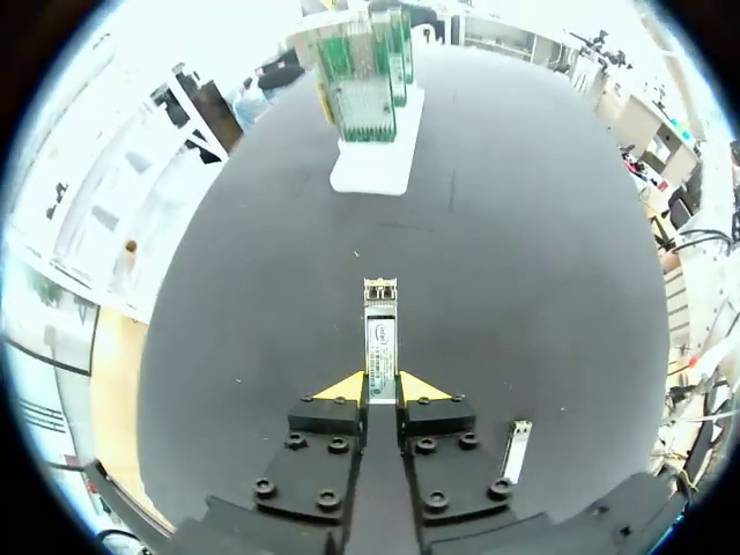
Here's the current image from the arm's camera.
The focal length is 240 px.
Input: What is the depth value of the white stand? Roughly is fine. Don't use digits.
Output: Twenty-four centimetres
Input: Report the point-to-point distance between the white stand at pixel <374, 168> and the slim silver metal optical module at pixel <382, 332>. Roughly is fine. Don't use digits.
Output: Twenty centimetres
